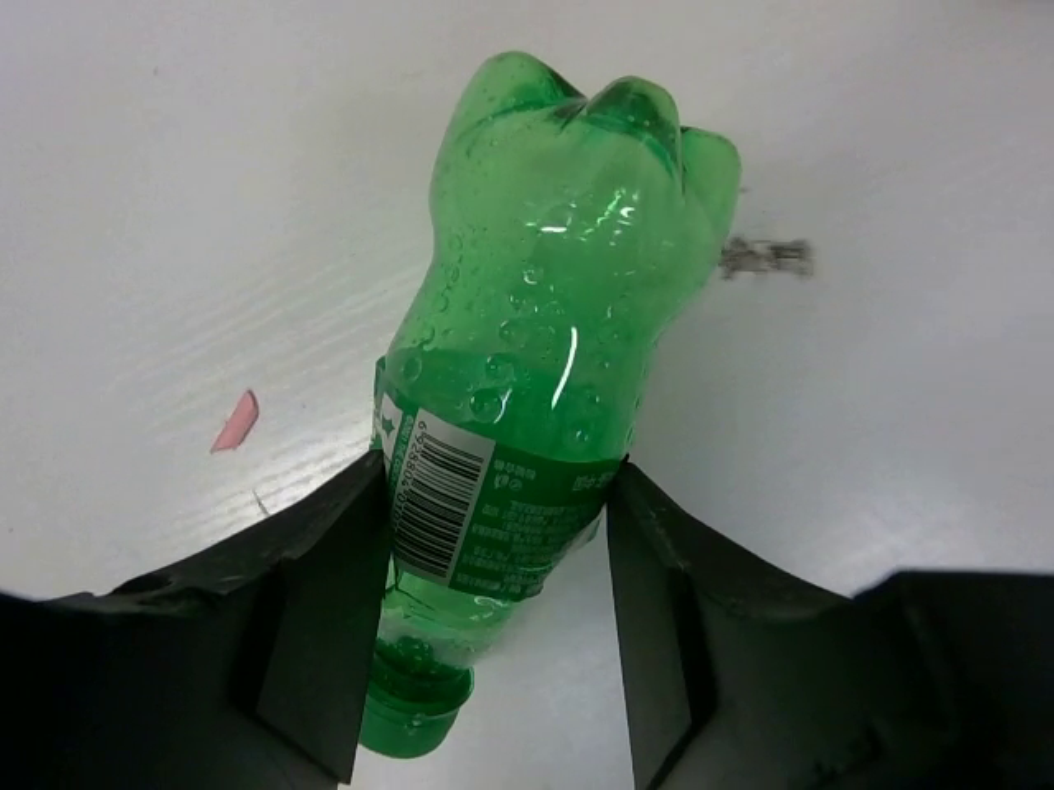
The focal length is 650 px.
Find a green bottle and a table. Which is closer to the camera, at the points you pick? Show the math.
Green bottle: pixel (560, 280), depth ≈ 11.5 cm
Table: pixel (198, 198), depth ≈ 19.7 cm
Depths: 11.5 < 19.7
Answer: green bottle
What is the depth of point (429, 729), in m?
0.149
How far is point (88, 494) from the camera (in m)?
0.200
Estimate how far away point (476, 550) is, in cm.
12.0
